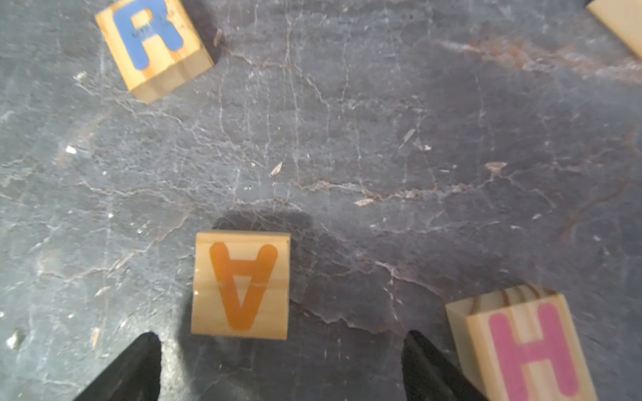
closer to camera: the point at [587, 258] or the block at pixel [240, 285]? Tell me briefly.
The block at pixel [240, 285] is closer.
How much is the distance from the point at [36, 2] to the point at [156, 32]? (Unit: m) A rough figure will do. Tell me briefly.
roughly 0.07 metres
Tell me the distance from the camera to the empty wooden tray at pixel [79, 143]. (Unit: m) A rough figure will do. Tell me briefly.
I can't spot any empty wooden tray.
